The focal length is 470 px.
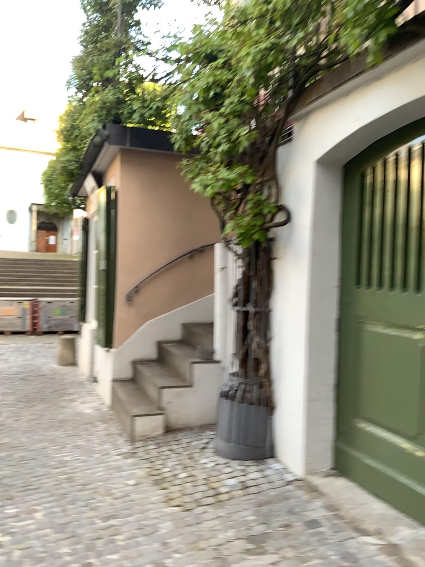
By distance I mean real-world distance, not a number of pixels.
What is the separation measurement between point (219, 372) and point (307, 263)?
152 cm

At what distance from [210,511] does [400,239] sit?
1.68 meters

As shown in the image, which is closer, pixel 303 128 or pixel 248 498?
pixel 248 498

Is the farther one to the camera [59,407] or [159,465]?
[59,407]

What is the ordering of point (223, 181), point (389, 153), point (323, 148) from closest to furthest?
point (389, 153), point (323, 148), point (223, 181)

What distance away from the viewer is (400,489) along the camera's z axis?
90.9 inches

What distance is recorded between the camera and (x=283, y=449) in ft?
9.68

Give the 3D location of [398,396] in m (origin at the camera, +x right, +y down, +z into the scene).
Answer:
(0.94, 0.60, 2.38)

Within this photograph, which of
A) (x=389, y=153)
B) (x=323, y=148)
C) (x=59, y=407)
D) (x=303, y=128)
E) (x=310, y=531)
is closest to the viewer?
(x=310, y=531)

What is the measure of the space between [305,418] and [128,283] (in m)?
2.62

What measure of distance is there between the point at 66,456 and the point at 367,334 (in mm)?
2226

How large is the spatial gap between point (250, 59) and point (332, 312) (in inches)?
62.4

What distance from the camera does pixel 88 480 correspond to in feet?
9.49

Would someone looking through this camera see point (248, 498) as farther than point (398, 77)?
Yes

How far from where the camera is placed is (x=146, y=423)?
141 inches

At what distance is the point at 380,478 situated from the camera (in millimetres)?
2432

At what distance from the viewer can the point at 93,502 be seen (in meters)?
2.60

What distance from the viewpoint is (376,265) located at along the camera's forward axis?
8.41ft

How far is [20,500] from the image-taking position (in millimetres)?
2691

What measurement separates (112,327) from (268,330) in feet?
7.07

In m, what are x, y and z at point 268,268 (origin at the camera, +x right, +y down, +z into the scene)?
(0.39, -0.06, 3.30)

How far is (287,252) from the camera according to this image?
306 cm

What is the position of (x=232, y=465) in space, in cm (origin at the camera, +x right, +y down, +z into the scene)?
(13, 117, 294)
